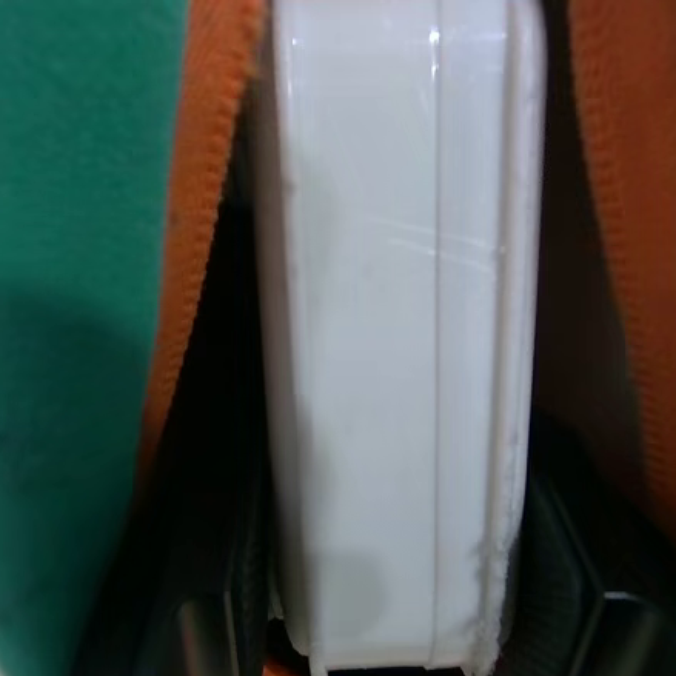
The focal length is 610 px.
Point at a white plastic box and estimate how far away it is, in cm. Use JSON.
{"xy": [399, 108], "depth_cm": 5.5}
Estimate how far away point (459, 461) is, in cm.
6.3
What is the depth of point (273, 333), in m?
0.061
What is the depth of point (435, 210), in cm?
5.7
